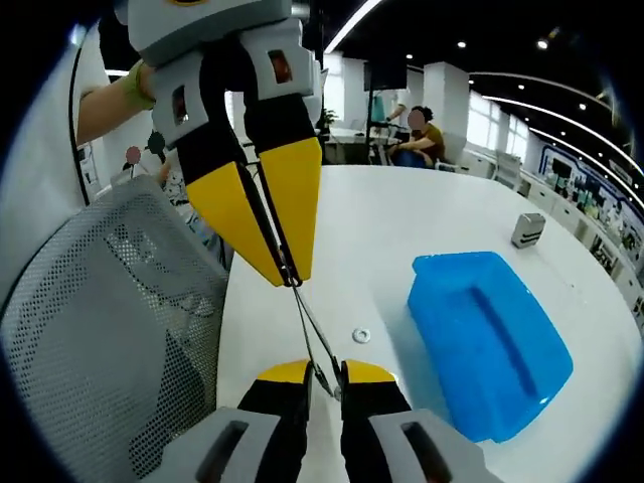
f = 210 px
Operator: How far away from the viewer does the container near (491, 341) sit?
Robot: ~149 millimeters
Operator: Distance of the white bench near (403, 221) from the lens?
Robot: ~343 millimeters
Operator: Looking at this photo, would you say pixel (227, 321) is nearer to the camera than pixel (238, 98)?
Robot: Yep
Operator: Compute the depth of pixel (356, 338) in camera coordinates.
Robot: ~170 millimeters
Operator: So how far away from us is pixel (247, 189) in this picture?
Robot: ~62 millimeters
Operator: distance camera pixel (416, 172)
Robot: ~653 millimeters
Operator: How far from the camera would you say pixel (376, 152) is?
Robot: ~2107 millimeters
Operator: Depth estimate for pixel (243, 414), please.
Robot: ~49 millimeters
